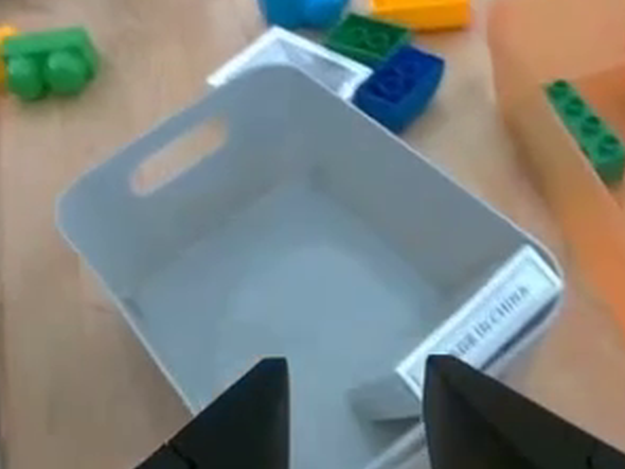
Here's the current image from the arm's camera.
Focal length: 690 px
Question: Give the depth of pixel (414, 461) relative to the camera.
Options: 24 centimeters | 35 centimeters | 17 centimeters
Answer: 24 centimeters

Question: What distance is pixel (73, 400) from the camera at?
Options: 73 centimeters | 15 centimeters | 7 centimeters | 34 centimeters
Answer: 34 centimeters

Question: Check which of pixel (314, 117) and pixel (604, 453) is farther from the camera.
Options: pixel (604, 453) | pixel (314, 117)
Answer: pixel (314, 117)

Question: How far does the camera sit from pixel (490, 455)?
Options: 1 centimeter | 2 centimeters | 4 centimeters | 8 centimeters
Answer: 8 centimeters

Question: Is pixel (268, 268) nearer to the point the photo was taken from than pixel (58, 77)?
Options: Yes | No
Answer: Yes

Question: need distance pixel (490, 455) to pixel (414, 461)
Options: 17 centimeters | 34 centimeters
Answer: 17 centimeters

